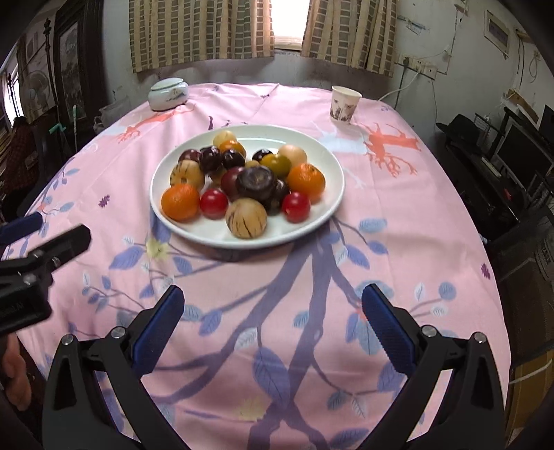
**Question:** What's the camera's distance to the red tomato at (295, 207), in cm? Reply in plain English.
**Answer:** The red tomato at (295, 207) has a depth from the camera of 22 centimetres.

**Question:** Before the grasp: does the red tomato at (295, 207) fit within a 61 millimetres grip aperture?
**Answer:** yep

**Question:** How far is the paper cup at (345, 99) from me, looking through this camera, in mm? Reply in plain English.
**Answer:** Measured from the camera, the paper cup at (345, 99) is 397 millimetres away.

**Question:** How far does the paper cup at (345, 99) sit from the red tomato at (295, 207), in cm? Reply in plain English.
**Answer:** The real-world distance between the red tomato at (295, 207) and the paper cup at (345, 99) is approximately 35 centimetres.

